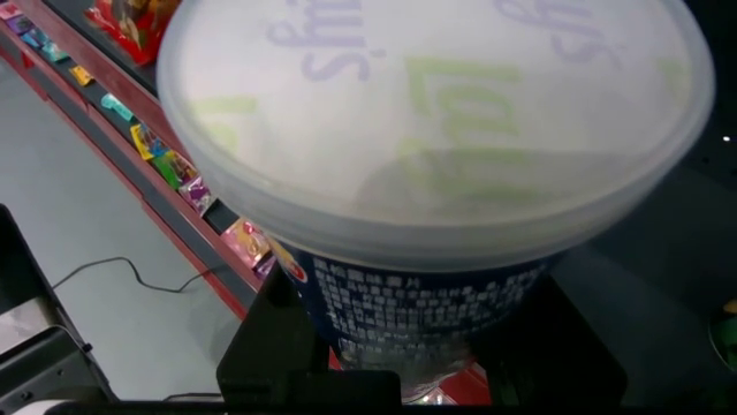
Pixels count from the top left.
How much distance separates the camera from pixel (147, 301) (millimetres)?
Roughly 1255 mm
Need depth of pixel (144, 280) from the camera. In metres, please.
Roughly 1.290 m
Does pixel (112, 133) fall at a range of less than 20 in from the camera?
No
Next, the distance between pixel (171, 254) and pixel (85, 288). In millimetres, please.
Roughly 296 mm
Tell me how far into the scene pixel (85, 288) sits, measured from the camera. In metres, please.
Roughly 1.288 m
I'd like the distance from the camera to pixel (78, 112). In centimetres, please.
Roughly 159.4 cm
